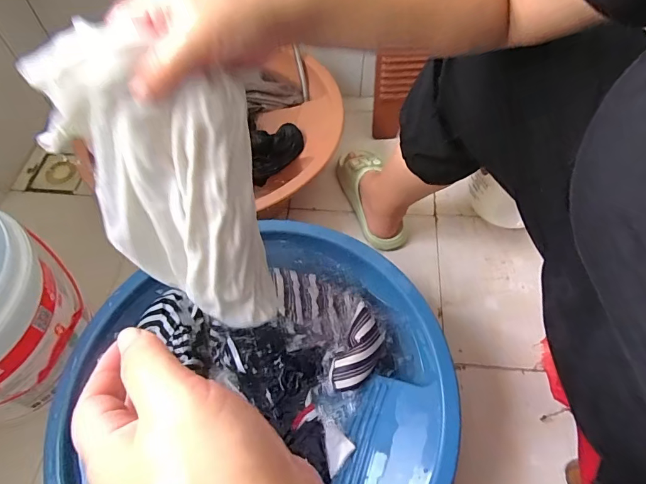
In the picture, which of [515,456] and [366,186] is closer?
[515,456]

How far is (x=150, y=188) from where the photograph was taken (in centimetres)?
33.8

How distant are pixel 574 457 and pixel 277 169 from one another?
2.125ft

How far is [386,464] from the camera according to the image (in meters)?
0.482

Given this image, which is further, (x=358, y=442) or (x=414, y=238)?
(x=414, y=238)

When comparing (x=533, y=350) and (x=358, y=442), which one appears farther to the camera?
(x=533, y=350)

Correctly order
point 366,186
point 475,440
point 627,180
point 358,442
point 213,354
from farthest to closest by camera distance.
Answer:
point 366,186 > point 475,440 > point 213,354 > point 358,442 > point 627,180

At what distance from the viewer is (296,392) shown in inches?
21.09

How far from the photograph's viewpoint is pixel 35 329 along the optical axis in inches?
21.84

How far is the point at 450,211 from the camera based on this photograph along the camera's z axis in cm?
83.7

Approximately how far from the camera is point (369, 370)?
538mm

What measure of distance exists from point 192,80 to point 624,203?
0.815 feet

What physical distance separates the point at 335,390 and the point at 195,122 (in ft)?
1.274

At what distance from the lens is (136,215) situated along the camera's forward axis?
1.281ft

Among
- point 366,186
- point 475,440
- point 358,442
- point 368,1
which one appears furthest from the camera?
point 366,186

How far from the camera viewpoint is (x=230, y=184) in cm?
33.5

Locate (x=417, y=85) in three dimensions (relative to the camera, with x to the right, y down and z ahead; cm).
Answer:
(11.9, -19.6, 51.1)

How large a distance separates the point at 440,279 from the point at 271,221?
339 mm

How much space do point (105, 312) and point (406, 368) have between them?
0.422 metres

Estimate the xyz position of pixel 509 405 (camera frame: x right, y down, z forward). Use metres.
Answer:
(0.292, 0.256, 0.632)

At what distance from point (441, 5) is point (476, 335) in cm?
55.1

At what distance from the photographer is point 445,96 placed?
1.535ft

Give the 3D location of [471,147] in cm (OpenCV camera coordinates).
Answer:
(17.6, -11.2, 48.0)
